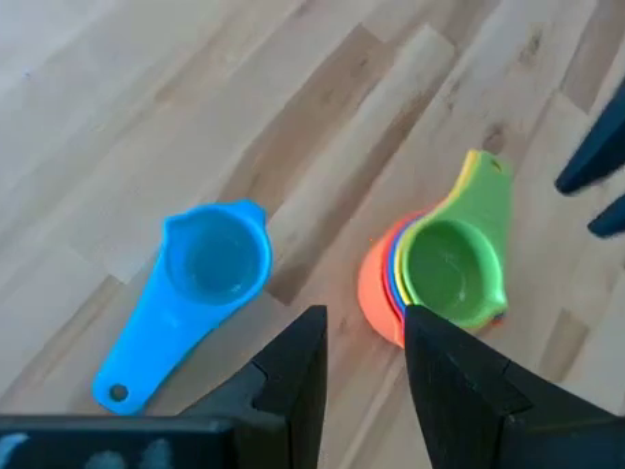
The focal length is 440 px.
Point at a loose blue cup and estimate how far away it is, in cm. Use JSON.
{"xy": [198, 274], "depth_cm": 27.5}
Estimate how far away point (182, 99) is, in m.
0.307
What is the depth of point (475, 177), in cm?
28.8
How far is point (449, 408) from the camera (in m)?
0.078
